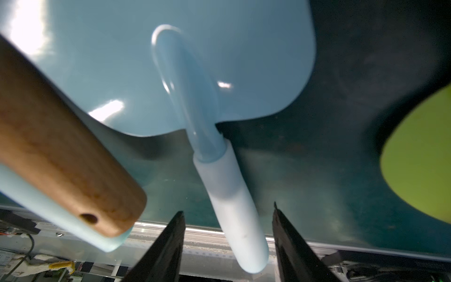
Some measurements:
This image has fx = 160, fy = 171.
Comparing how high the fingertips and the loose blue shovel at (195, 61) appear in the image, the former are lower.
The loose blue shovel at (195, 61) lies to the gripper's left.
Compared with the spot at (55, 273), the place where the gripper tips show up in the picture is higher.
